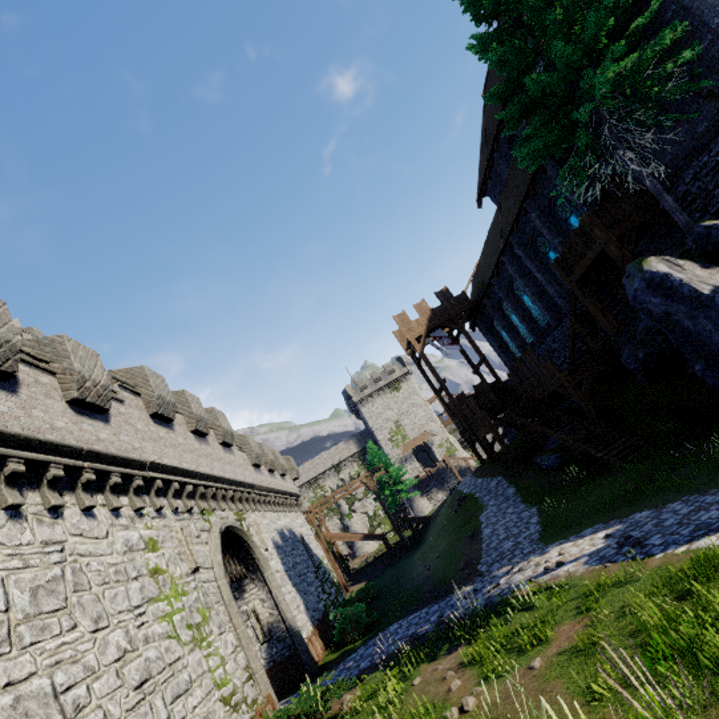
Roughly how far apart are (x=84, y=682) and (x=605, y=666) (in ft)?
27.7

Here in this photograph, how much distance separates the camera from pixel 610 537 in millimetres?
11500

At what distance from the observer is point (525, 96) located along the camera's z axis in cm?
1461

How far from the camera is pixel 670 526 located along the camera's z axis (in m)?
9.82

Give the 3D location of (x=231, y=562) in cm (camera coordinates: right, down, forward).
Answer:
(-507, 817, 1684)

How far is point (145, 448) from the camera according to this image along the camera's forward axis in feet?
42.0

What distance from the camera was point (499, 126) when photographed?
1055 inches

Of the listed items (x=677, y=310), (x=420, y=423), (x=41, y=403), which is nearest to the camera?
(x=41, y=403)

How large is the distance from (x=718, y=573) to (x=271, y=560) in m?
17.2

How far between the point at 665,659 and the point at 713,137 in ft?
51.2

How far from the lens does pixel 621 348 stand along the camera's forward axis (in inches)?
777

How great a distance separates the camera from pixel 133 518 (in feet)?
36.7

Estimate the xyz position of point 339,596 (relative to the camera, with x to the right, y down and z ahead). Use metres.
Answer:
(-1.32, 16.34, 28.63)

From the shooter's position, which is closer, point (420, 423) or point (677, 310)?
point (677, 310)

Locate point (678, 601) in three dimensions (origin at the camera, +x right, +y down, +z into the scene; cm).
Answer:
(539, 409, 681)

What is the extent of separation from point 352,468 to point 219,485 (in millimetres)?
50615

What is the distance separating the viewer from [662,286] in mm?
11820

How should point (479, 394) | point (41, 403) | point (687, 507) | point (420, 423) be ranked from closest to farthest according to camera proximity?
point (41, 403) < point (687, 507) < point (479, 394) < point (420, 423)

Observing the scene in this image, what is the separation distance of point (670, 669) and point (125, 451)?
12.4m

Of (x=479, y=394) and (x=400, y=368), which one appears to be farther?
(x=400, y=368)

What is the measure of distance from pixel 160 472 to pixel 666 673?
1279 cm

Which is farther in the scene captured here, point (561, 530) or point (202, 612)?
point (561, 530)

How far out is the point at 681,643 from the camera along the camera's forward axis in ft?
18.3
